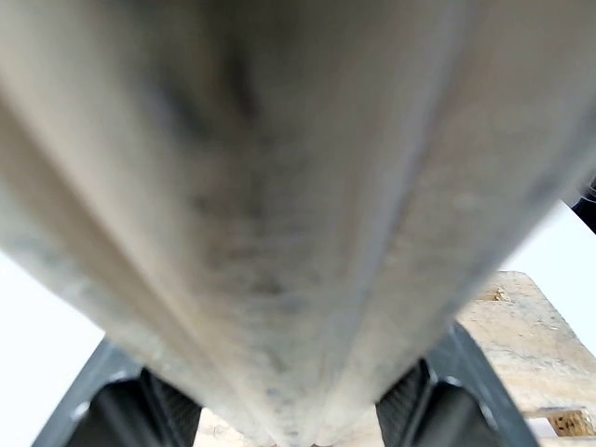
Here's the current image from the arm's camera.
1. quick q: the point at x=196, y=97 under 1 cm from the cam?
no
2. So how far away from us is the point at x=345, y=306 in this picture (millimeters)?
about 40 mm
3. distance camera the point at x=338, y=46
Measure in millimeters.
about 26 mm
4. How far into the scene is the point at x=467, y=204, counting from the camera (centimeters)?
about 3.3 cm
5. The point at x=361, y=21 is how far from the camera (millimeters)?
about 26 mm
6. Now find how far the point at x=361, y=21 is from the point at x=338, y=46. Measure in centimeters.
about 0.3 cm
